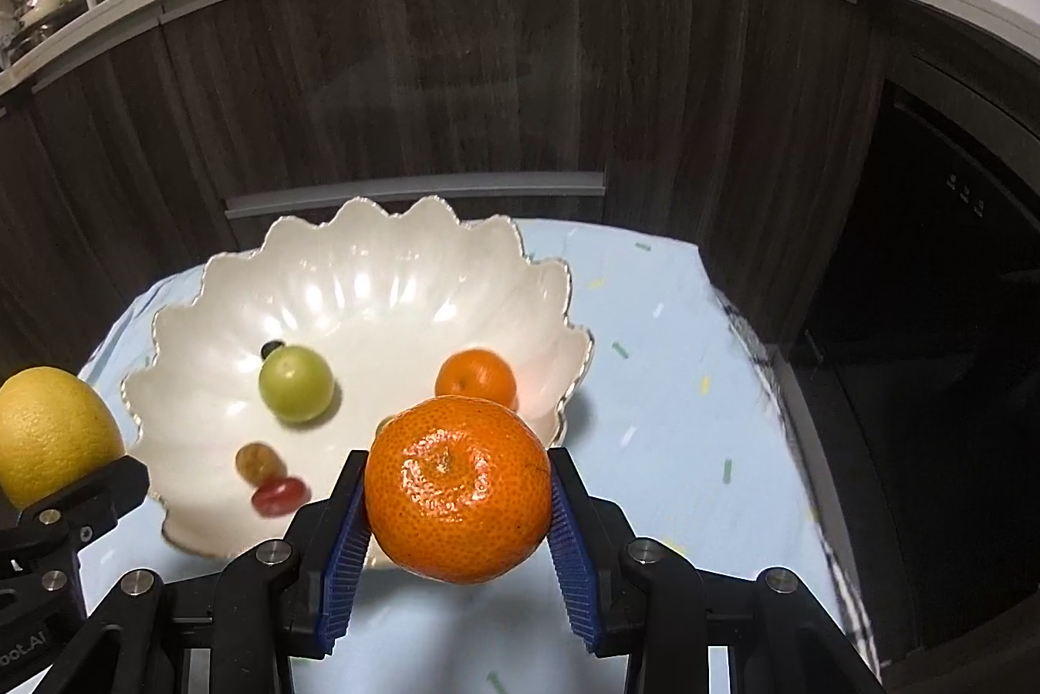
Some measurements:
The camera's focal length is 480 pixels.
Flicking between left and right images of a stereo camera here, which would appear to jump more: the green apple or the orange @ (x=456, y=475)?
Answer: The orange
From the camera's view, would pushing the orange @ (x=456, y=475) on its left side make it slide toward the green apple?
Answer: No
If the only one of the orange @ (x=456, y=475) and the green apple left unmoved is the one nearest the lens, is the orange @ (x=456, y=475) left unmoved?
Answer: Yes
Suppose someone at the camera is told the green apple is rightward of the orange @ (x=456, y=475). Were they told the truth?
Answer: No
